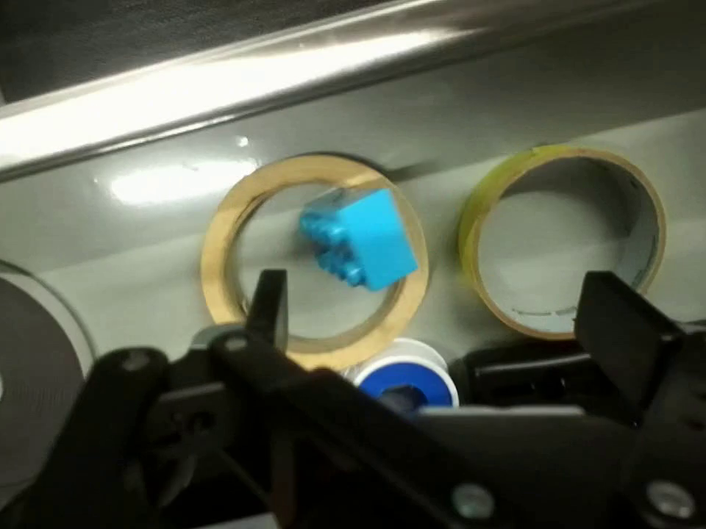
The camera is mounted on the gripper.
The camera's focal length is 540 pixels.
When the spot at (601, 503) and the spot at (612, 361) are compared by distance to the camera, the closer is the spot at (601, 503).
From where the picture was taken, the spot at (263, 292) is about 5.6 inches away.
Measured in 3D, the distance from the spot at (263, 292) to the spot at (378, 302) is 4.4 inches.
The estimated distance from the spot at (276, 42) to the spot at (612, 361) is 6.0 inches.
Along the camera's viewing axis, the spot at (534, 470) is 3.3 inches out.
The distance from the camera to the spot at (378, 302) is 9.7 inches.
